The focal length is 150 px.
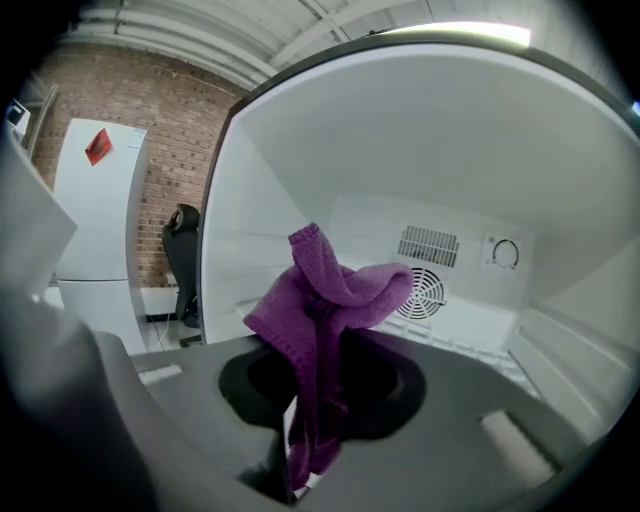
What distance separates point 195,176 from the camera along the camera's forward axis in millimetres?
981

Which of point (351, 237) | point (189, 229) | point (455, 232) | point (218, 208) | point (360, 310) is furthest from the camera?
point (189, 229)

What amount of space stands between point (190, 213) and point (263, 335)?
1.125m

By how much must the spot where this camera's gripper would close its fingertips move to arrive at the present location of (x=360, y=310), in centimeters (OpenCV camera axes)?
(2.9, -1.7, -1.9)

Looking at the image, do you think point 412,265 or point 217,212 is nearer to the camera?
point 217,212

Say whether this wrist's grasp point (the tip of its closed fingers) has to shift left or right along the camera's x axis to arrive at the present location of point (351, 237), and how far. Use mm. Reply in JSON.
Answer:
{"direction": "right", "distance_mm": 51}

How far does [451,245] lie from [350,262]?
0.498ft

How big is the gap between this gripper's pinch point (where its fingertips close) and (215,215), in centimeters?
12.7

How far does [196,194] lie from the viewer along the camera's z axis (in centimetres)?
103.9

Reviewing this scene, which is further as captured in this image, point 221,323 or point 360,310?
point 221,323

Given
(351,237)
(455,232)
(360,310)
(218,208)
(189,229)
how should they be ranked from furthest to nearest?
(189,229) → (351,237) → (455,232) → (218,208) → (360,310)

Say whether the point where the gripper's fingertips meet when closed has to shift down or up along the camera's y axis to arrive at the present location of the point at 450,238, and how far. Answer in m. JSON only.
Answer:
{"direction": "up", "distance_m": 0.071}

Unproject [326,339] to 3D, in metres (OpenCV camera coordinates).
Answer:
(0.001, 0.055, 0.087)

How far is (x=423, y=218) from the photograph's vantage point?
0.581 ft

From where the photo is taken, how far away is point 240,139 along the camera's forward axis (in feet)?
0.353

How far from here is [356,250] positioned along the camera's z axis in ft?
0.792

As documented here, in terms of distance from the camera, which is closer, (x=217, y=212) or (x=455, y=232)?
(x=217, y=212)

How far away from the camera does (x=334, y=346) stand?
0.087m

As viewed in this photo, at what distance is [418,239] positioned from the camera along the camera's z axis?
184 millimetres

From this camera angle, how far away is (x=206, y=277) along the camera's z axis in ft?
0.401

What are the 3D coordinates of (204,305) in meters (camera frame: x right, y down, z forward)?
(-0.122, 0.054, 0.125)

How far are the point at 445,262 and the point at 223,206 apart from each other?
0.859ft

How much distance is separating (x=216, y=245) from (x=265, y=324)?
0.098 m

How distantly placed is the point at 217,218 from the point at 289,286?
9.6 centimetres

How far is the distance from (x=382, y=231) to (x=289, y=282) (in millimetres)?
168

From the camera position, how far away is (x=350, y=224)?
24.6 cm

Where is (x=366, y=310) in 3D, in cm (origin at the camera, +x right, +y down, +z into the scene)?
(2.6, 3.6, 8.8)
